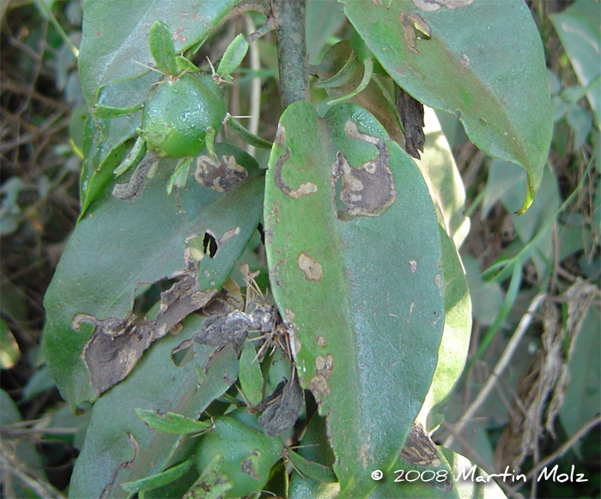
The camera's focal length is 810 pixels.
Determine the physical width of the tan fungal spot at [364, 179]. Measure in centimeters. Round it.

approx. 2 cm

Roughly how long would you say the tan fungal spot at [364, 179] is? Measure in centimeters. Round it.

approx. 3 cm

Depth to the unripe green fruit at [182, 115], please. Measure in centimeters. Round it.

approx. 21 cm

